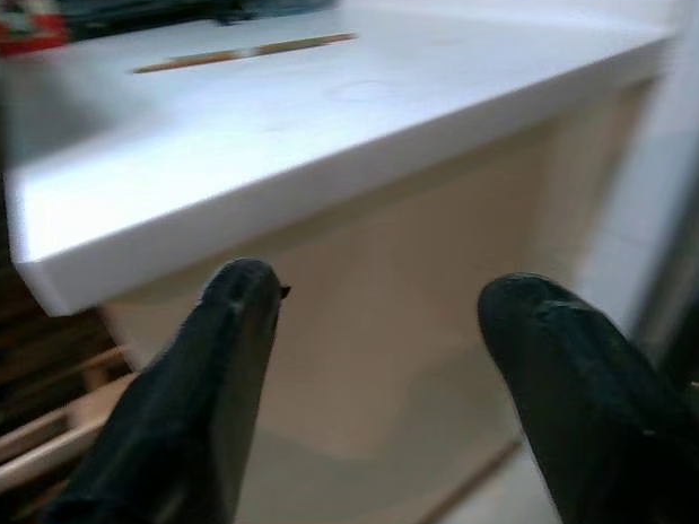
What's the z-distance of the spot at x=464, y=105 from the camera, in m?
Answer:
I'd say 0.336 m.
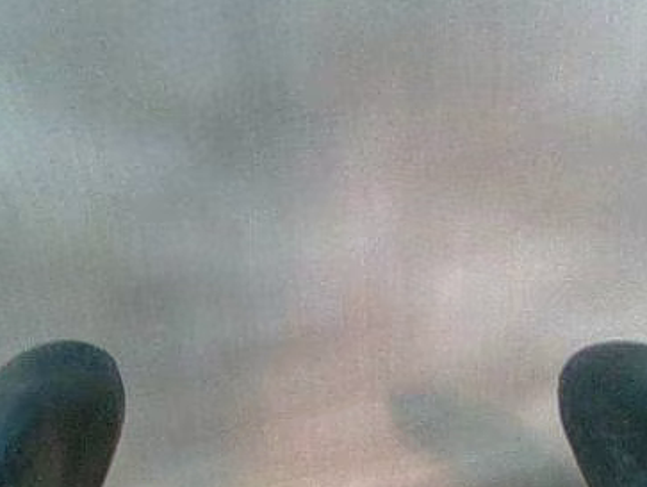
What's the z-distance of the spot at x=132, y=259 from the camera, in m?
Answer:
I'd say 0.134 m.
